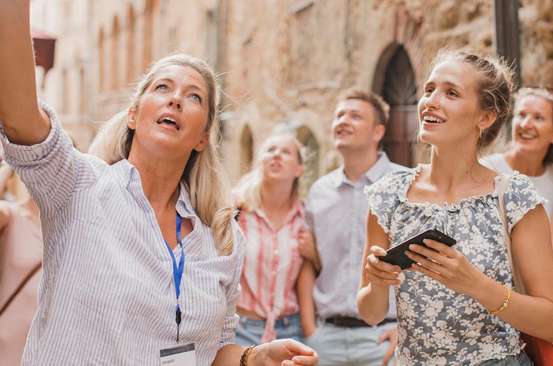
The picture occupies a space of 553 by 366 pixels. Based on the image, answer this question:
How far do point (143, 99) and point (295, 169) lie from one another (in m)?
1.83

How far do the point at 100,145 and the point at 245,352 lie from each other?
718 mm

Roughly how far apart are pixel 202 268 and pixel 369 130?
6.45 ft

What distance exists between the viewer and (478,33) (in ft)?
19.7

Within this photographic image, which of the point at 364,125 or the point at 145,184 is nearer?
the point at 145,184

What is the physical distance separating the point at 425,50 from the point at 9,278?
435cm

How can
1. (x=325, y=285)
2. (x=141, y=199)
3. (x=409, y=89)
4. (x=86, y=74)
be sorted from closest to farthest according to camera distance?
(x=141, y=199) → (x=325, y=285) → (x=409, y=89) → (x=86, y=74)

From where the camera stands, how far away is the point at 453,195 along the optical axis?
249 centimetres

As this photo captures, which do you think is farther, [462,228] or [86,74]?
[86,74]

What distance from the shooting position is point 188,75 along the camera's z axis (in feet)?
7.39

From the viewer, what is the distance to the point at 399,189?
101 inches

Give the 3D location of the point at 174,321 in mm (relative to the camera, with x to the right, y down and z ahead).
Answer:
(-255, 347, 2024)

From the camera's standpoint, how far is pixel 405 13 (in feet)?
24.7

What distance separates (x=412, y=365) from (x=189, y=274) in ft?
2.59

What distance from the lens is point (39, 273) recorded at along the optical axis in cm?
389

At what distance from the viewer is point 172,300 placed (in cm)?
202

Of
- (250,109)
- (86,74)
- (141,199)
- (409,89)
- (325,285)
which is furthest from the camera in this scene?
(86,74)

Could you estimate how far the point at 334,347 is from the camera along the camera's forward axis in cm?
373

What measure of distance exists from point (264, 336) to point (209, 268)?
1712 mm

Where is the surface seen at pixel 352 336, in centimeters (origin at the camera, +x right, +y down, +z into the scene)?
(35, 72, 372)

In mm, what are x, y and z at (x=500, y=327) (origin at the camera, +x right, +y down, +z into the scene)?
(672, 433, 2377)

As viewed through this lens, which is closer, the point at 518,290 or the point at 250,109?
the point at 518,290

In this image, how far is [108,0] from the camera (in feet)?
82.0
